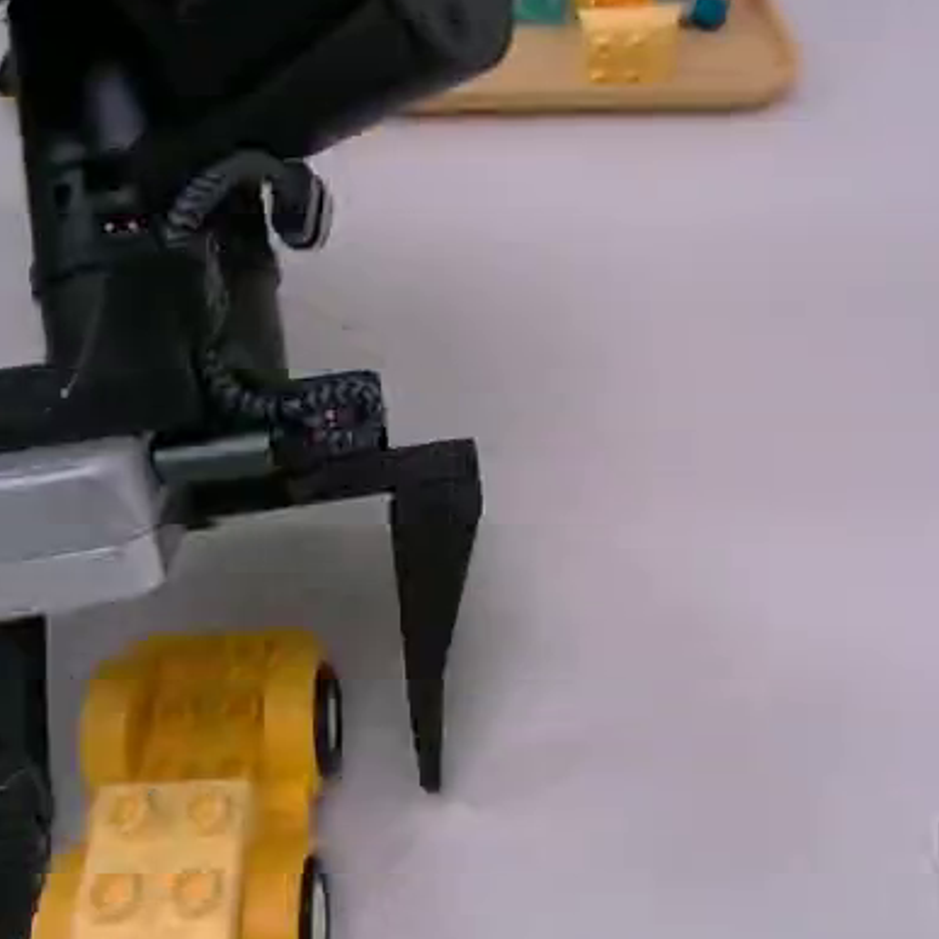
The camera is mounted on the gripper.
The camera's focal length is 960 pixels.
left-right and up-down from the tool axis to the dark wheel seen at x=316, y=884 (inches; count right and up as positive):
(-1.7, -4.2)
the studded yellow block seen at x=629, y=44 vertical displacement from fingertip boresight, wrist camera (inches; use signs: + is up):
2.1
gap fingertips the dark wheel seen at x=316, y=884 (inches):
5.5
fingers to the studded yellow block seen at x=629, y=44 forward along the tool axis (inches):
15.7
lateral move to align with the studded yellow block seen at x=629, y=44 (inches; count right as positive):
2.2
